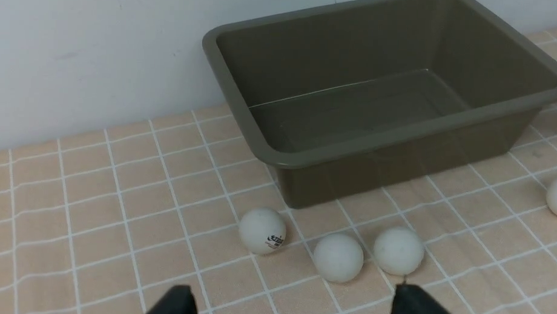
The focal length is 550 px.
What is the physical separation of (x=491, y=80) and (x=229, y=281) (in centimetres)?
34.9

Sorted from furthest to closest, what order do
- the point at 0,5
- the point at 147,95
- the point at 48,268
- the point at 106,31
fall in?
the point at 147,95, the point at 106,31, the point at 0,5, the point at 48,268

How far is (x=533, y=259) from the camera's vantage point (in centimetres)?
46.0

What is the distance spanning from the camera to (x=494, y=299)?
1.416 ft

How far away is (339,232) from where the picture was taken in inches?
19.14

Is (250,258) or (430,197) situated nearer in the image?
(250,258)

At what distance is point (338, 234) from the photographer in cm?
44.0

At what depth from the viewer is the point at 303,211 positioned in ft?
1.661

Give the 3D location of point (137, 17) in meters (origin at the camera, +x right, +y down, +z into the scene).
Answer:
(-0.138, -0.136, 0.547)

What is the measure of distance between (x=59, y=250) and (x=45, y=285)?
38 millimetres

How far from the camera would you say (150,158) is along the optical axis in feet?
1.852

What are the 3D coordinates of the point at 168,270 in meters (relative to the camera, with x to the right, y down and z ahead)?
(-0.093, 0.096, 0.457)

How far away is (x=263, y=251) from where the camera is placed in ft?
1.494

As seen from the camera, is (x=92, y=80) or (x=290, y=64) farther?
(x=290, y=64)

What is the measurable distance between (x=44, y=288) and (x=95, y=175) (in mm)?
136

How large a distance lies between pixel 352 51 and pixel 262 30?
0.113 m

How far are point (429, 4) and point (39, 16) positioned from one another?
1.350 feet

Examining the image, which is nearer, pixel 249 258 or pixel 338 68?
pixel 249 258

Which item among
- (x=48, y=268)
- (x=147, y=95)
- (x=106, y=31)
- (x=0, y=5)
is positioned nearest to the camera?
(x=48, y=268)

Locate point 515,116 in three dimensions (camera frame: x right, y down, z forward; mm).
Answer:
(213, -37, 495)

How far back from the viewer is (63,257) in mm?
469

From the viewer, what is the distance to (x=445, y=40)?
64.6 cm

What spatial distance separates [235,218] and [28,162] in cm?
22.8
